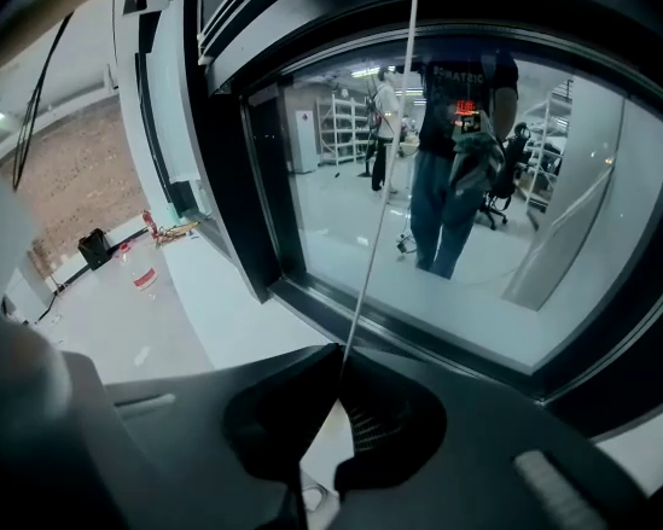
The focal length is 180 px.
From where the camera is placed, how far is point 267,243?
0.66 meters

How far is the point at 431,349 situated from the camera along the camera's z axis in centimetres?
51.8

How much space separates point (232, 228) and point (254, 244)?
0.10 metres

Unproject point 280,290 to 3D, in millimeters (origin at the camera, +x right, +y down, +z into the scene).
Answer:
(-217, 109, 768)

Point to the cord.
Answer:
[382,215]

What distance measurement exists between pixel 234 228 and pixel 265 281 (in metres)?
0.27

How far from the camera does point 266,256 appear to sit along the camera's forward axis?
0.69m

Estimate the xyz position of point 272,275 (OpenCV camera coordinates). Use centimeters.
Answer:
(-25.0, 4.7, 75.6)

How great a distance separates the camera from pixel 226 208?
0.49 metres

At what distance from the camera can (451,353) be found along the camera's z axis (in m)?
0.50

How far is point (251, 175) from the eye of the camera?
0.50 m

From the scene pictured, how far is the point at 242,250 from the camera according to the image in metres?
0.60

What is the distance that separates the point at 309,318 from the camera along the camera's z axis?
0.66 metres
